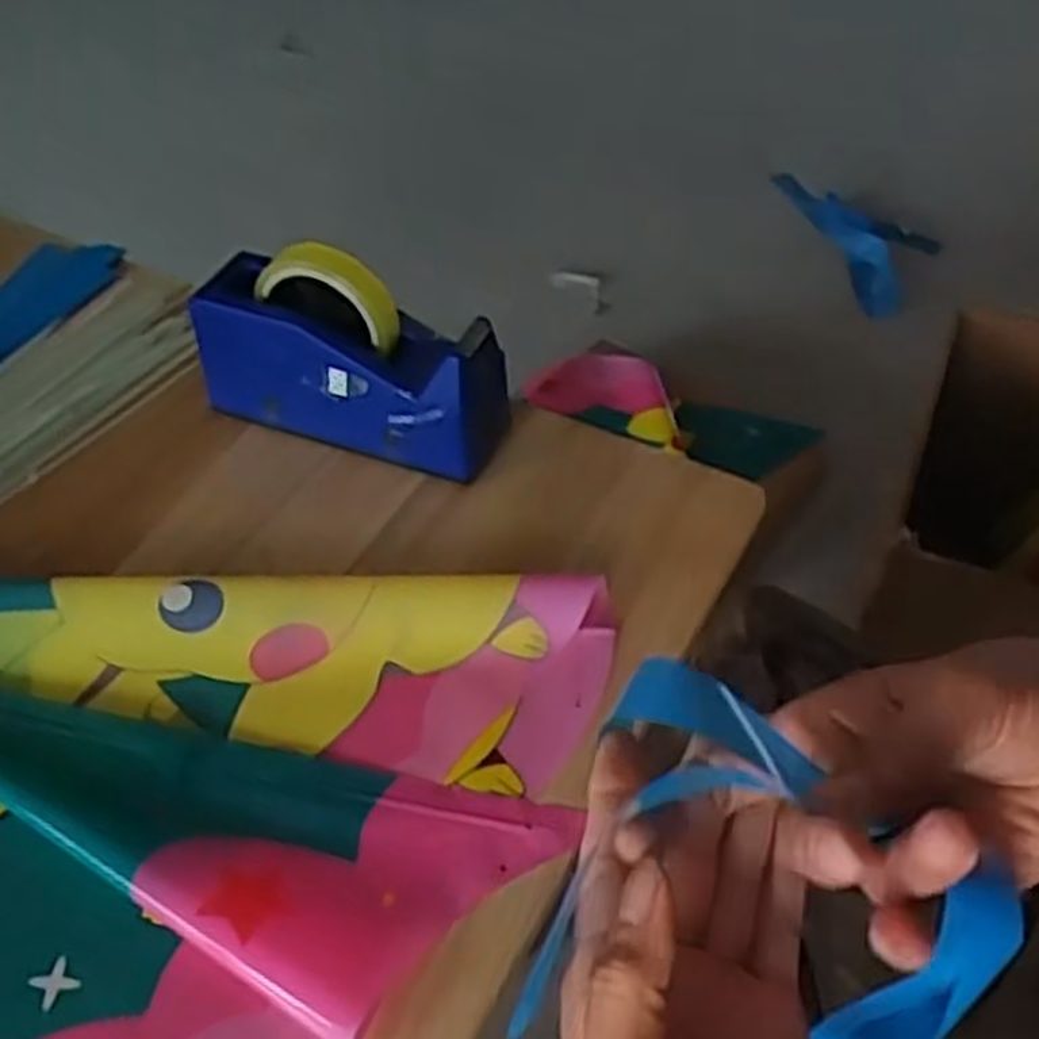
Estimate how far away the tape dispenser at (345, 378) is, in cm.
71.1
